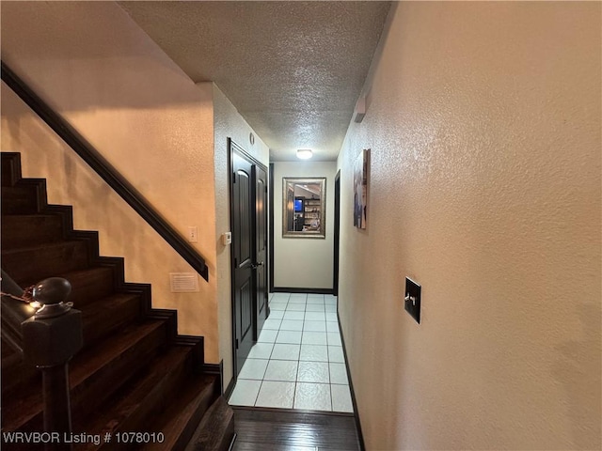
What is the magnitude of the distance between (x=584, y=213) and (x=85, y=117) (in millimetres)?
2665

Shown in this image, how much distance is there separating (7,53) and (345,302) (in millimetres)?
3452

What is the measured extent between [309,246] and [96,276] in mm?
3269

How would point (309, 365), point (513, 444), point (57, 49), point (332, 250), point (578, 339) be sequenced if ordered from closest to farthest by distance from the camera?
point (578, 339) < point (513, 444) < point (57, 49) < point (309, 365) < point (332, 250)

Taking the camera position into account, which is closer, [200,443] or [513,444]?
[513,444]

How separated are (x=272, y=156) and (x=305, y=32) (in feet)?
10.2

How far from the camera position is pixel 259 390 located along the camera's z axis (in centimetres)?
225

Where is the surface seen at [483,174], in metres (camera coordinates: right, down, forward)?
(0.36, -0.10, 0.53)

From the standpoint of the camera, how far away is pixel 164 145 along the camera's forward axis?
1943 millimetres

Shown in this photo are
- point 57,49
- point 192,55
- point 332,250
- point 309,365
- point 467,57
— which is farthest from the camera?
point 332,250

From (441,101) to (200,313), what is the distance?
1.99 meters

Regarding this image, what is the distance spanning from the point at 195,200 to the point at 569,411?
2003mm

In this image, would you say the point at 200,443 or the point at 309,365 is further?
the point at 309,365

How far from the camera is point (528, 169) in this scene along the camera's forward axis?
420 mm

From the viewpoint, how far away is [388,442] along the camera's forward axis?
1172mm

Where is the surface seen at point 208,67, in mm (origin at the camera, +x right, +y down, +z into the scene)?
(-575, -983, 1655)

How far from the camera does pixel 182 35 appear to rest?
134 centimetres

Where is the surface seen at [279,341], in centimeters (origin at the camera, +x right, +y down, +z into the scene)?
(-24, 134, 308)

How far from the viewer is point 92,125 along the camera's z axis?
1974 millimetres

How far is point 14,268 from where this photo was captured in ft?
5.15

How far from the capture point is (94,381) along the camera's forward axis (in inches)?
54.6

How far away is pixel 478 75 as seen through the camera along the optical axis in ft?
1.80

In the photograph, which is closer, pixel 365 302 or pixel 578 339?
pixel 578 339
